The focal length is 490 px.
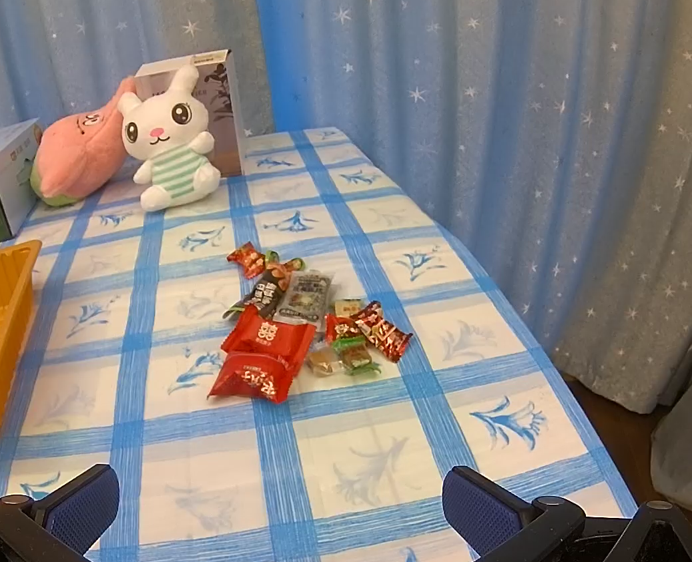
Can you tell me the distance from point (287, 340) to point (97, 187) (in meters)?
0.509

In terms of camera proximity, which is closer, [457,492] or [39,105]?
[457,492]

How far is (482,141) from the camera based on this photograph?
0.886 meters

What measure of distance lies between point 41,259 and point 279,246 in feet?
1.053

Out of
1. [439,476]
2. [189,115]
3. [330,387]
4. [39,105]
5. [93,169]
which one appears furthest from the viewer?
[39,105]

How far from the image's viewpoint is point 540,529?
75mm

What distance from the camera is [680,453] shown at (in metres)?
1.048

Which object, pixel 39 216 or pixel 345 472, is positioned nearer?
pixel 345 472

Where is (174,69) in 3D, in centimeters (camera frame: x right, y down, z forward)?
(-22.9, -30.6, 63.1)

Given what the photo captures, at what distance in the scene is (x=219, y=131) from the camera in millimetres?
694

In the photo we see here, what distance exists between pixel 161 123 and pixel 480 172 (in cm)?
58.8

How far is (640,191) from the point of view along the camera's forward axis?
1.017 meters

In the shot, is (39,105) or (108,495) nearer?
(108,495)

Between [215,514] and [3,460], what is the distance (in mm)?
196

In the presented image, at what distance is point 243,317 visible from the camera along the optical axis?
0.422 m

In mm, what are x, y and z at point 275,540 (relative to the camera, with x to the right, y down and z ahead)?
(-41, 161, 281)

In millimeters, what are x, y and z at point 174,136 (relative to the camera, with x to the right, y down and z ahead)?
(-217, -195, 609)

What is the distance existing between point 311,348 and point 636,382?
1.207 m

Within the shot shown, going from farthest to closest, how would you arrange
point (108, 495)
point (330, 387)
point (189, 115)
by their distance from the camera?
point (189, 115), point (330, 387), point (108, 495)

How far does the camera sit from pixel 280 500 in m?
0.305

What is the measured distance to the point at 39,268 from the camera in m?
0.549

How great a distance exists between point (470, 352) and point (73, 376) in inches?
14.04

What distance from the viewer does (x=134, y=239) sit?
0.590m
